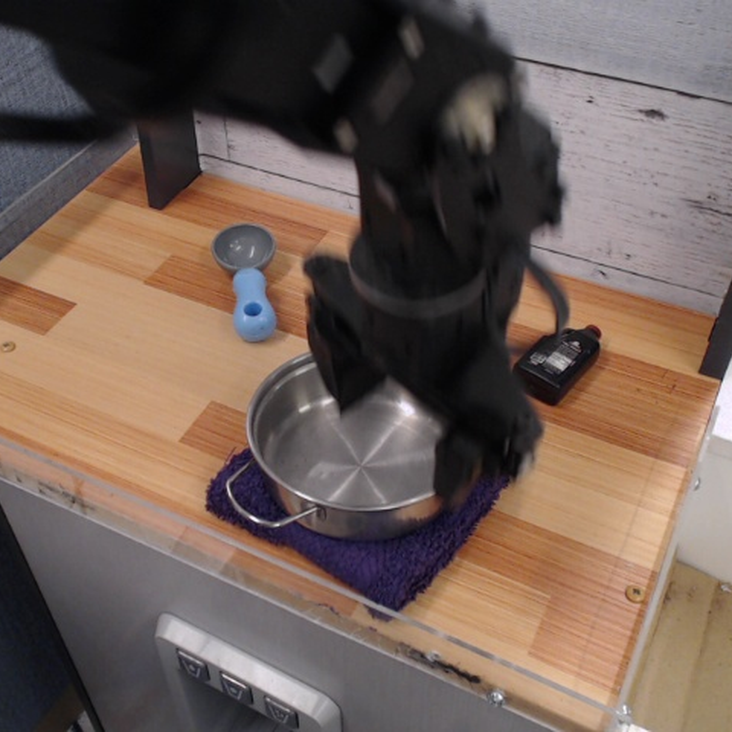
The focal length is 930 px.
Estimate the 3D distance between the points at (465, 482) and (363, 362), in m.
0.067
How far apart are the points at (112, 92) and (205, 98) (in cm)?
1.6
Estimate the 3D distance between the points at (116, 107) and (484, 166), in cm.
8.9
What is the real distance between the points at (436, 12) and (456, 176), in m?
0.042
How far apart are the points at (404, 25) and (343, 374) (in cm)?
18.7
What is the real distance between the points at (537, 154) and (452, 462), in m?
0.110
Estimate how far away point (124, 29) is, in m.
0.135
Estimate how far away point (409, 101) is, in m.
0.182
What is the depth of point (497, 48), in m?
0.187
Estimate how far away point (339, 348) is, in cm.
32.6
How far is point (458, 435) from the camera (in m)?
0.302
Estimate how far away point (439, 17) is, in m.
0.171
